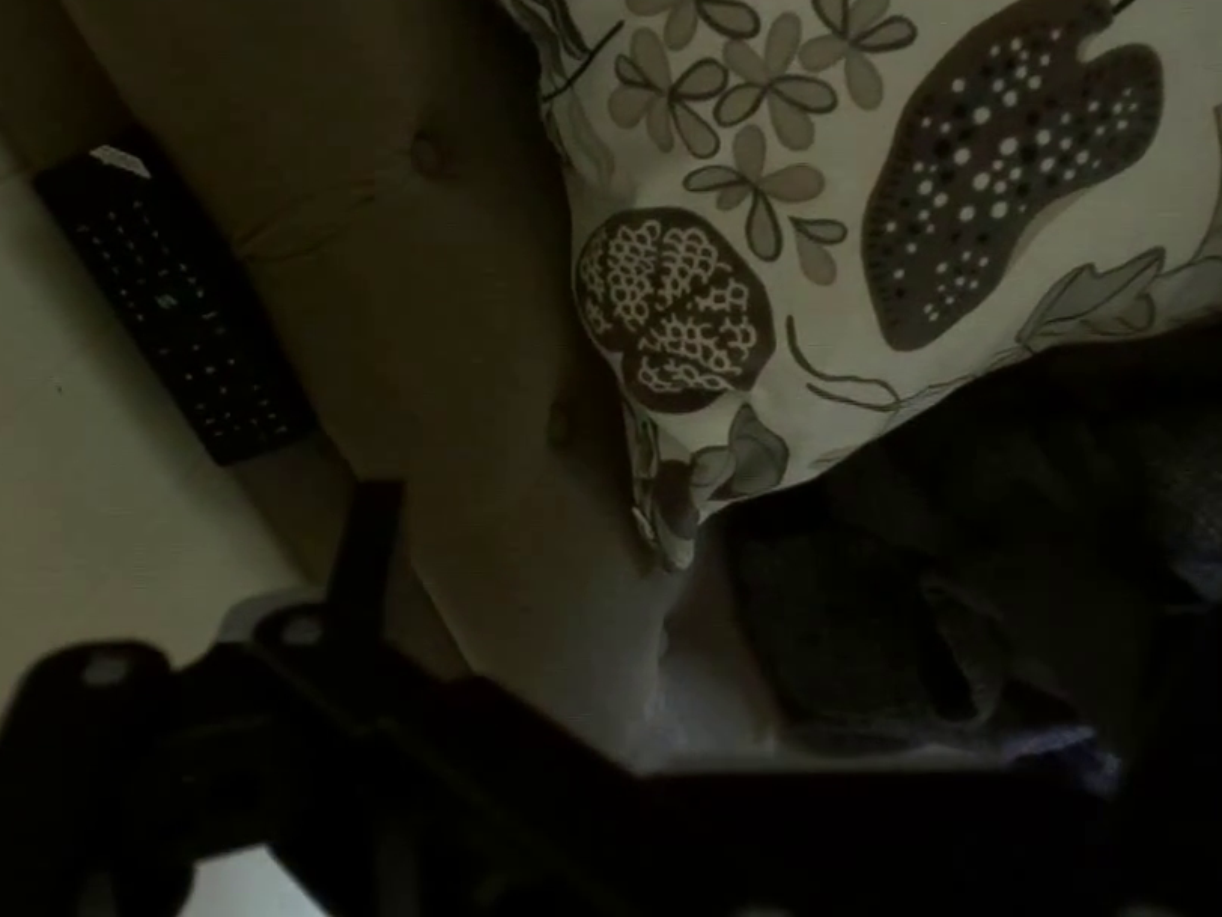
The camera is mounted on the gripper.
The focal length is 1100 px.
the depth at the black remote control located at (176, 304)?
Depth: 495 mm.

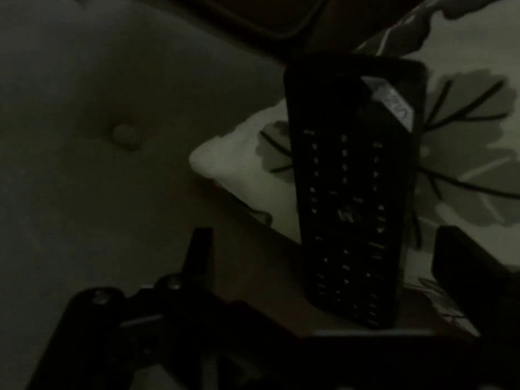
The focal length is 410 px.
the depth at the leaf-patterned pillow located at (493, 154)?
Depth: 180 mm.

